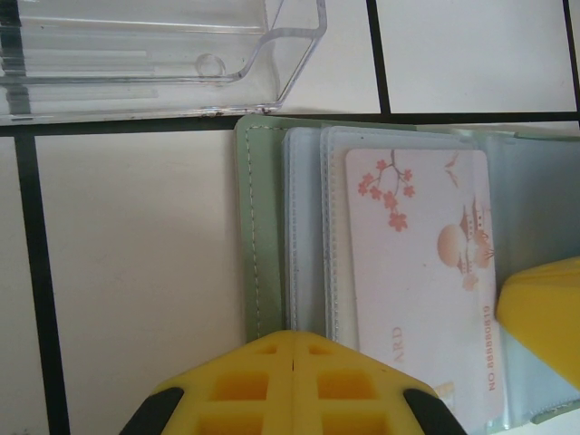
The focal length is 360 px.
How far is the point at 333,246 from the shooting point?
0.10 metres

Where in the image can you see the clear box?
(137, 54)

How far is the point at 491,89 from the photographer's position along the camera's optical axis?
0.437 feet

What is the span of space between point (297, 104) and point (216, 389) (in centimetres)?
7.7

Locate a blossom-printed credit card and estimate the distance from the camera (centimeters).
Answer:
[420, 263], 10.4 centimeters

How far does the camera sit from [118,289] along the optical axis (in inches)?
3.38

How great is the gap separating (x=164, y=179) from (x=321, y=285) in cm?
4.9

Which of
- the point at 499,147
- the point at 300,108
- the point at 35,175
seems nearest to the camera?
the point at 35,175

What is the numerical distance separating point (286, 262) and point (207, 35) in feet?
0.21

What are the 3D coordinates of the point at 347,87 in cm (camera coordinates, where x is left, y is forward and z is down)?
(-1.8, 11.1, -4.1)

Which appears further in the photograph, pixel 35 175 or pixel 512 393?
pixel 512 393

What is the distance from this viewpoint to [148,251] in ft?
0.29

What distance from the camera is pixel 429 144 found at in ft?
0.35

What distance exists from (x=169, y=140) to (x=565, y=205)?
14.8 centimetres

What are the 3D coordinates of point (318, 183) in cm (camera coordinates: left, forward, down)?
(-0.8, 9.7, -1.0)

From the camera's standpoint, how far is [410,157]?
104 millimetres

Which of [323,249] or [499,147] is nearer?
[323,249]

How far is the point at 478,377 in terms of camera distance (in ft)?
0.37

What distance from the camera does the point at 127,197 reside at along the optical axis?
0.288 feet

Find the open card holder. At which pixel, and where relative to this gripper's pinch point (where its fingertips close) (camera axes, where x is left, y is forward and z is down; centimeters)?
(263, 227), offset (0.8, 0.5, -3.2)
